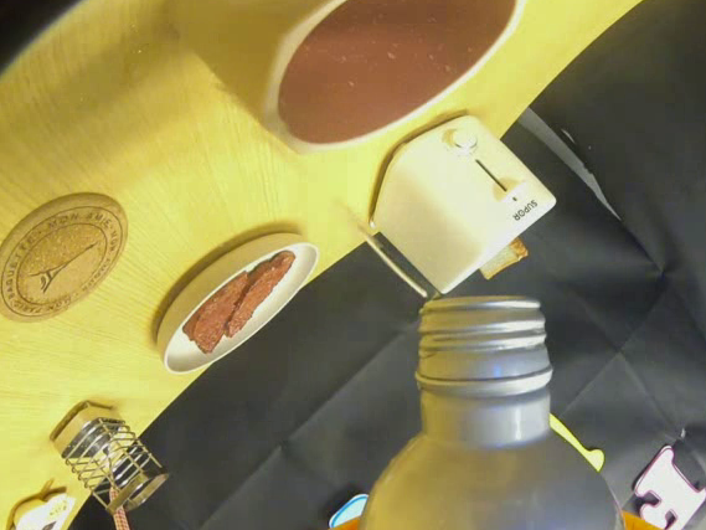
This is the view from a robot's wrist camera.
Between the surface at [245, 442] and the bottle seen at [491, 516], the greater distance from the camera belongs to the surface at [245, 442].
Between the white boxy toaster seen at [455, 201] and the surface at [346, 382], the greater distance from the camera belongs to the surface at [346, 382].
Between the surface at [158, 315] and the surface at [623, 149], the greater distance from the camera belongs to the surface at [623, 149].
Between the surface at [222, 372] and the surface at [642, 255], the greater distance from the camera belongs to the surface at [642, 255].
The depth of the surface at [395, 389] is 63.9 cm.
The Euclidean distance from the surface at [395, 389] to the white boxy toaster seen at [455, 201] measures 40.1 cm.
Going straight from the surface at [158, 315] to the bottle seen at [491, 516] covers 31.2 cm.
In the real scene, the surface at [642, 255] and the surface at [222, 372] are separated by 96.4 cm, point to point.
